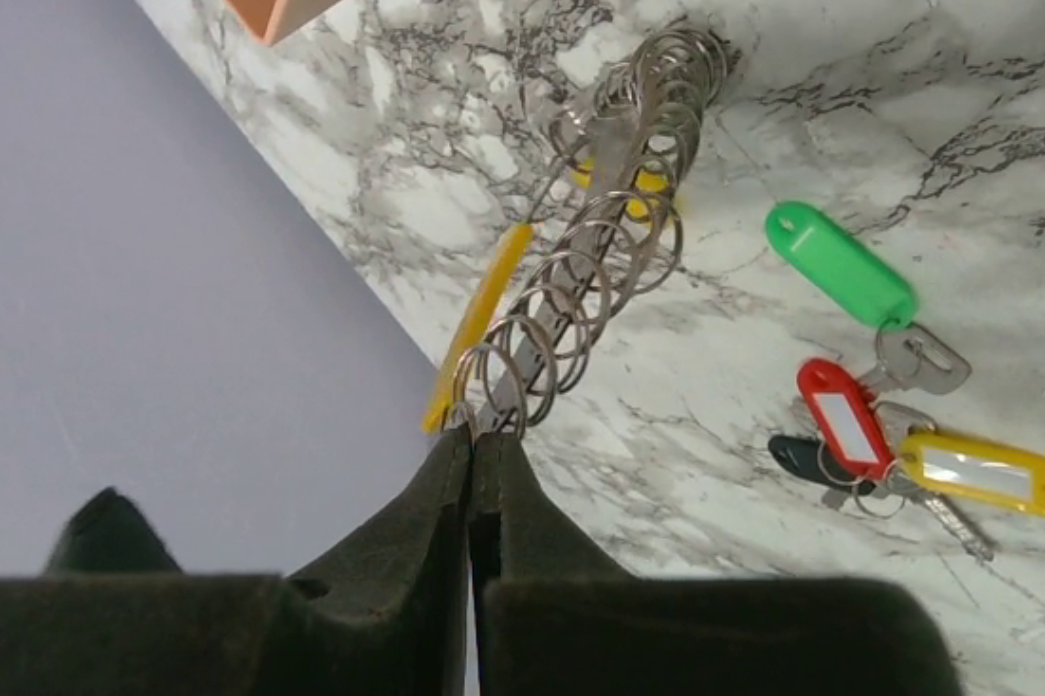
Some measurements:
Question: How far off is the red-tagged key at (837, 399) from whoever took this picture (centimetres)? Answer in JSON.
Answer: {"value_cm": 24.7}

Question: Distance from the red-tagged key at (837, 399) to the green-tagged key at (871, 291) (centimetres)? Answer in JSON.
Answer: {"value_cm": 5.5}

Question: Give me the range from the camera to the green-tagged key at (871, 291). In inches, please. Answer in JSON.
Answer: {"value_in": 8.0}

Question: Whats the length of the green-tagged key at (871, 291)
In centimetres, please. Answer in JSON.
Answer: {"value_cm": 4.9}

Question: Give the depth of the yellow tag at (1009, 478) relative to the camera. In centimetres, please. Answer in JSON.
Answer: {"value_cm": 21.4}

